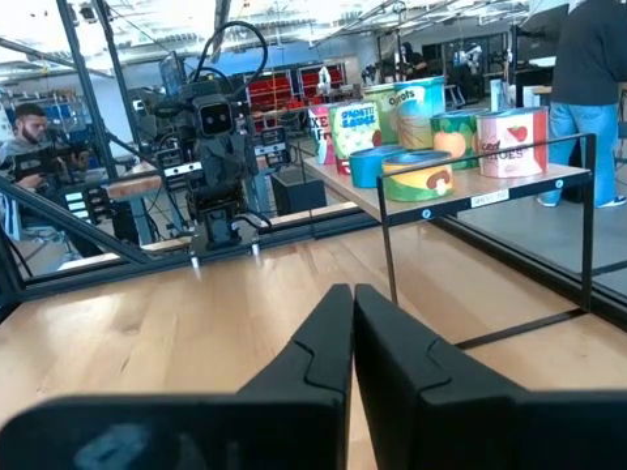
Distance from the claw tips to the green can near 453,124 is estimated at 397 mm.
Distance from the claw tips to the teal can near 366,158 is estimated at 350 mm.
